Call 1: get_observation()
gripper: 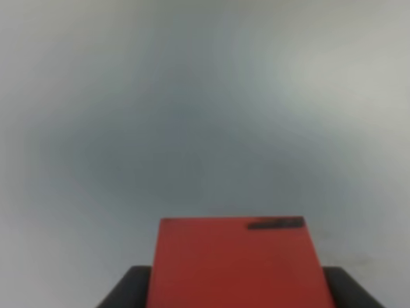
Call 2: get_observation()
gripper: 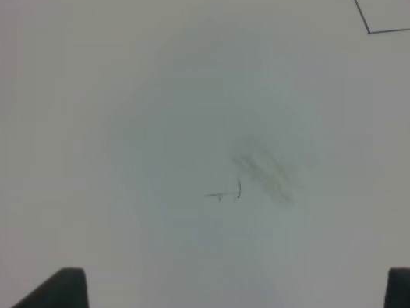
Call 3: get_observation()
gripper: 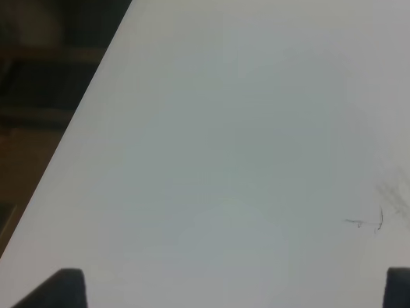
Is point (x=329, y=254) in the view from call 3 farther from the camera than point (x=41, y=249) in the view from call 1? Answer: yes
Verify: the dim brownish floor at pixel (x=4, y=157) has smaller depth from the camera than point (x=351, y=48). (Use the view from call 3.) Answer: no
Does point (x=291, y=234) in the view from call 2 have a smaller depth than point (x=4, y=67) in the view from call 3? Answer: yes
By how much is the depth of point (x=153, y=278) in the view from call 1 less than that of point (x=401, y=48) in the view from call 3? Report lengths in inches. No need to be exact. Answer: 15
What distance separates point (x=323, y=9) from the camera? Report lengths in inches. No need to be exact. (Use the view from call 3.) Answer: 22
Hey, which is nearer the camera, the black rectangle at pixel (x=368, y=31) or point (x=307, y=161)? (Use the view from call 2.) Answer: point (x=307, y=161)
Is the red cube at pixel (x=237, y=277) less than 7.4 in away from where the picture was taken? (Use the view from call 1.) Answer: yes
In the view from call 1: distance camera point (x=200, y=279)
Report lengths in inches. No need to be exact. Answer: 4
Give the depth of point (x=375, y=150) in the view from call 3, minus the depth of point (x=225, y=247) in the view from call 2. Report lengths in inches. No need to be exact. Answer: 2
